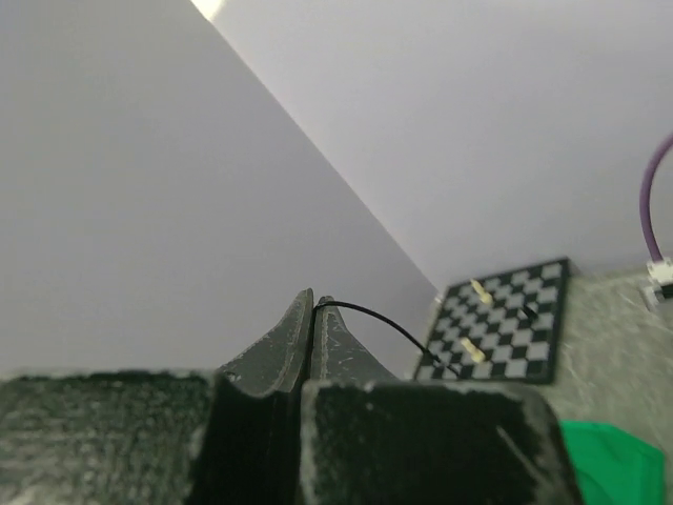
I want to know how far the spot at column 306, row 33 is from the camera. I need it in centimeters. Around 81.9 cm.
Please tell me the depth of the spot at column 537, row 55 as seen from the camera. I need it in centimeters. It's about 66.2 cm away.
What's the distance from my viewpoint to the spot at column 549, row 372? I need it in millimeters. That's 711 mm.
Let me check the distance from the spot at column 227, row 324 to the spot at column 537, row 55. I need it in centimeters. ~70.4 cm
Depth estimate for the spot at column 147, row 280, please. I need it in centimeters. I'd say 69.4 cm.
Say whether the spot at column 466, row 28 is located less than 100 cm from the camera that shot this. yep
